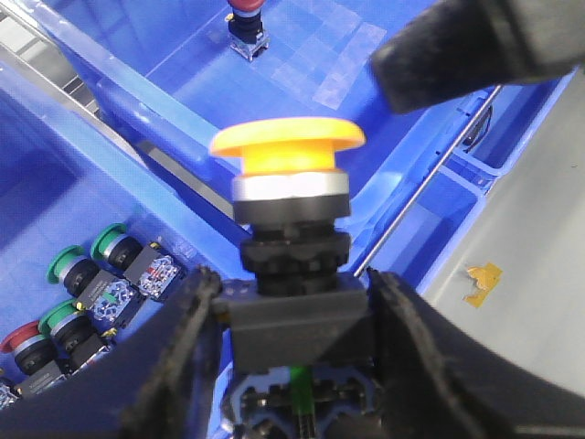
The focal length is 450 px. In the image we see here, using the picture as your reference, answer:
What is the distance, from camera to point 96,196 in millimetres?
438

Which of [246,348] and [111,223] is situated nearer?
[246,348]

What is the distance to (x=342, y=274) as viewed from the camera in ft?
0.373

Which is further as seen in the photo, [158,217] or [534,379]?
[158,217]

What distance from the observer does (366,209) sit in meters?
0.260

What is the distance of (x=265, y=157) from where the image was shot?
0.106 metres

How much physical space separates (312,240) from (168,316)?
0.118 feet

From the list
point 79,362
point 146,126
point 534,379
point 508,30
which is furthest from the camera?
point 79,362

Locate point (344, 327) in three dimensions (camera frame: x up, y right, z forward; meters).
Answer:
(-0.028, 0.011, 0.101)

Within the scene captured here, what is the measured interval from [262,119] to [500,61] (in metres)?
0.350

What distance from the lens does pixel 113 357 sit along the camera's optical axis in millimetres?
74

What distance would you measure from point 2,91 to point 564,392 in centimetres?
35.0

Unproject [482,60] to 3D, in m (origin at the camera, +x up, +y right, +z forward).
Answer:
(0.043, 0.058, 0.140)

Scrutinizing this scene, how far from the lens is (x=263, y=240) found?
106mm

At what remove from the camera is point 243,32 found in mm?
485

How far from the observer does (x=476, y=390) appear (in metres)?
0.062

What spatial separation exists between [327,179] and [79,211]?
15.32 inches

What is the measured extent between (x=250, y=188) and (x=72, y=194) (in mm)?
392

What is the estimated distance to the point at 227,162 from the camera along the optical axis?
0.291 m

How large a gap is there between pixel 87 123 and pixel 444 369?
0.278 meters

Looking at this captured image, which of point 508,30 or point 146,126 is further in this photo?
point 146,126

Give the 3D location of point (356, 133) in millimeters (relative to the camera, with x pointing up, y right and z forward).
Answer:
(16, 16, 110)

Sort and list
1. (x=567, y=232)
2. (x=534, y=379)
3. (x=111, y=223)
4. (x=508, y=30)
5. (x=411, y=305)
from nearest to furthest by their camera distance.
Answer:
(x=534, y=379) → (x=411, y=305) → (x=508, y=30) → (x=111, y=223) → (x=567, y=232)
